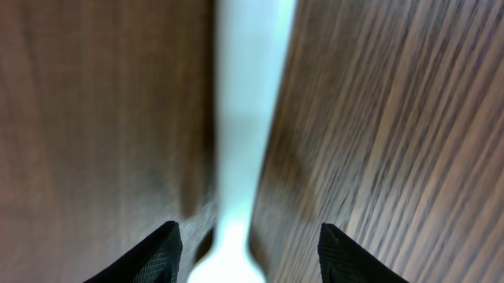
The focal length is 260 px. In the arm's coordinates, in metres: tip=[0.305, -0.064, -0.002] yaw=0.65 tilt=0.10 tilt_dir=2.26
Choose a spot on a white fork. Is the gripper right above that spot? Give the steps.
White fork: at (254, 20)
Where the gripper would land: (249, 220)
Error right in the image ~ 0.001 m
Error up in the image ~ 0.073 m
Image right, in the arm's axes = (cos(yaw), sin(yaw)) = (cos(0.65), sin(0.65)) = (0.796, 0.605)
Image up, in the arm's axes = (-sin(yaw), cos(yaw)) = (-0.605, 0.796)
Move = error right * image right + error up * image up = 0.001 * (0.796, 0.605) + 0.073 * (-0.605, 0.796) = (-0.043, 0.059) m
New position = tip + move = (0.305, -0.064) + (-0.043, 0.059) = (0.262, -0.005) m
Distance to move = sqrt((-0.043)**2 + 0.059**2) = 0.073 m
Lined up (within 0.02 m)? 0.073 >= 0.02, so no
